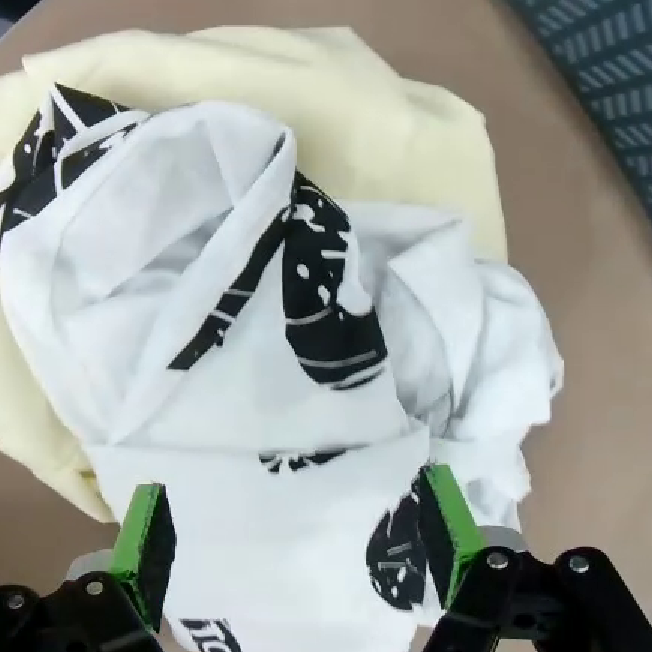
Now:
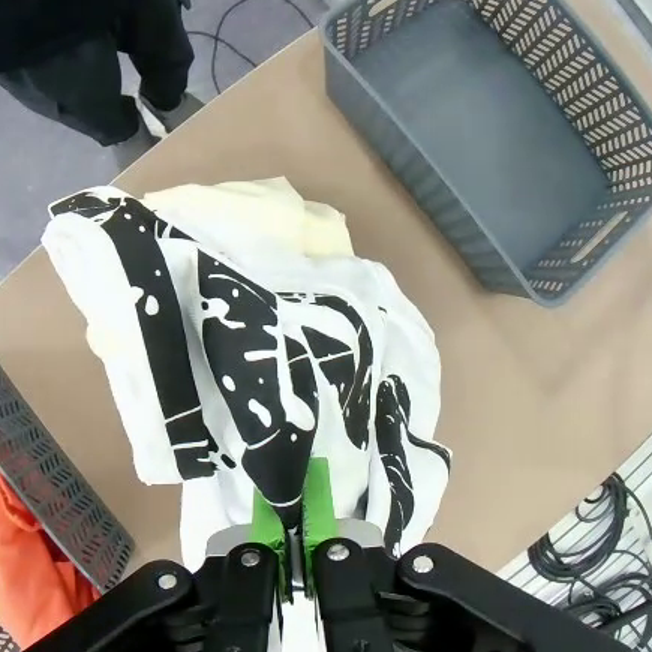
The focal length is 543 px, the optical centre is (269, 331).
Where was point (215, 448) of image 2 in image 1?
moved
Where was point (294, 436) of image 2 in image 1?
moved
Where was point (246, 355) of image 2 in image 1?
moved
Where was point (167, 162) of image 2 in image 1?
[99, 3]
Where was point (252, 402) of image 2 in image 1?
moved
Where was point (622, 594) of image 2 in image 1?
out of view
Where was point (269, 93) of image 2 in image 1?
out of view
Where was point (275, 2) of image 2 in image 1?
out of view
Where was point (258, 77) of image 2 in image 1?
out of view
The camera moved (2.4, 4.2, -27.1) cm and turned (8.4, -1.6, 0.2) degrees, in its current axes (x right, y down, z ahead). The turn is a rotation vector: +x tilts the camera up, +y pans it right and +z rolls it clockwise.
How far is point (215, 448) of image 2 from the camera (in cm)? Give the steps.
Same point in image 1: it moved, so can't triangulate
Depth ≈ 13.8 cm
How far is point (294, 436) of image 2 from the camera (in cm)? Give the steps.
Same point in image 1: it moved, so can't triangulate
Depth ≈ 12.5 cm
